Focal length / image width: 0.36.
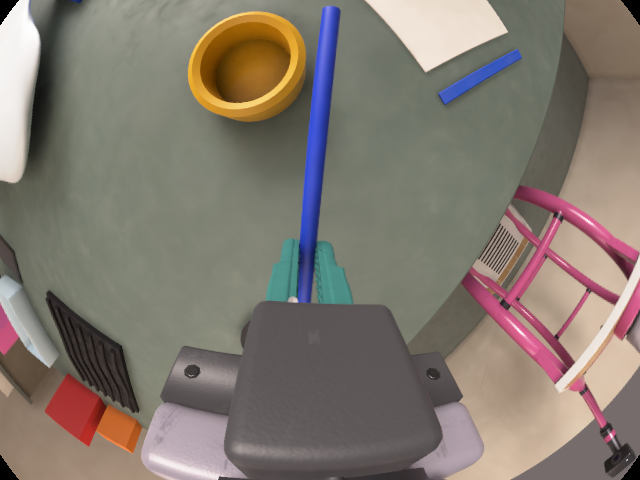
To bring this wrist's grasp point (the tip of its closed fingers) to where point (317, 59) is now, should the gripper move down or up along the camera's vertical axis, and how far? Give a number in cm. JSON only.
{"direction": "up", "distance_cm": 11.5}

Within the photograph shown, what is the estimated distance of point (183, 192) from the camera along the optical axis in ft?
0.86

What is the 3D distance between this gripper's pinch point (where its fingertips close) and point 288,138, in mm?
149

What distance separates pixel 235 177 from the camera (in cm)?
26.0

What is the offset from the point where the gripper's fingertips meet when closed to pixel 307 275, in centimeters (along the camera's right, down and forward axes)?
(0.0, 1.8, -0.5)

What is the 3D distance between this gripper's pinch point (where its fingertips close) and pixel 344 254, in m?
0.15

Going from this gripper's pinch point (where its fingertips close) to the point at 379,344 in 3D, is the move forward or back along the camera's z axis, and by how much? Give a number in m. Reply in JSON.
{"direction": "back", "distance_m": 0.129}

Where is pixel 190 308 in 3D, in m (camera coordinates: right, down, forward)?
(-0.215, 0.114, 0.333)

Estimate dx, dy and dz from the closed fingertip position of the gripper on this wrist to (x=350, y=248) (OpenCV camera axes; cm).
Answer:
(5.0, 0.4, 13.8)

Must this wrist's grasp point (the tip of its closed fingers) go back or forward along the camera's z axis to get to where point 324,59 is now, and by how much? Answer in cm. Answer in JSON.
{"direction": "back", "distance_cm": 6.1}

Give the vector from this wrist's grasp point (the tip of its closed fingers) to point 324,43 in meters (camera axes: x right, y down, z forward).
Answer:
(0.012, -0.124, -0.065)

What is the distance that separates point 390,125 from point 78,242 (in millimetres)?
565

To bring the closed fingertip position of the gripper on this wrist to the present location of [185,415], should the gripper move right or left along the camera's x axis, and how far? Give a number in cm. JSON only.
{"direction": "left", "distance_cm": 2.1}

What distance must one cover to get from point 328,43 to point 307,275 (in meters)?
0.15

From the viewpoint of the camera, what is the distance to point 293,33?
0.511ft

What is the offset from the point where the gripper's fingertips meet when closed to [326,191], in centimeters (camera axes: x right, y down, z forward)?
(1.7, -6.6, 10.6)

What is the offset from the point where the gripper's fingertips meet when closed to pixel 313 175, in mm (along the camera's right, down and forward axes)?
(5, -46, -32)

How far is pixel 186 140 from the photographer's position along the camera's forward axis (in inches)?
9.28

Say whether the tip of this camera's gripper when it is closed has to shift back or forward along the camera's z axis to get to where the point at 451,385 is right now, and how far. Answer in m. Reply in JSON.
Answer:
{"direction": "back", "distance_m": 0.119}
